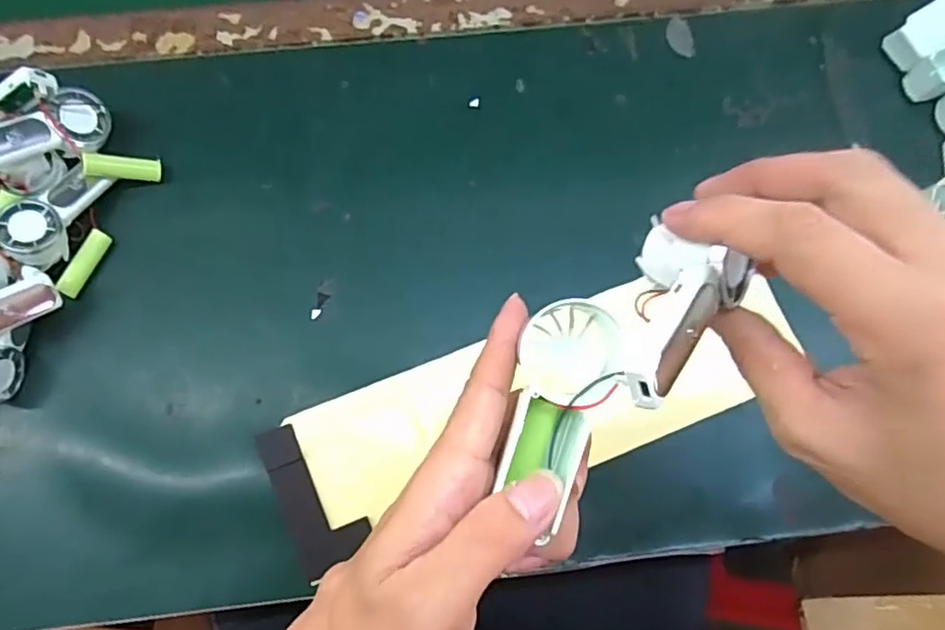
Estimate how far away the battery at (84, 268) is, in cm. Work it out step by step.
Edges: (106, 232), (63, 297)
Actual span ≈ 5.5 cm
Span in pixels = √((106 − 63)² + (297 − 232)²) = 78 px
Focal length ≈ 610 px
Distance from the camera = focal length × actual span ÷ span in pixels = 610 × 5.5 ÷ 78 = 43.0 cm
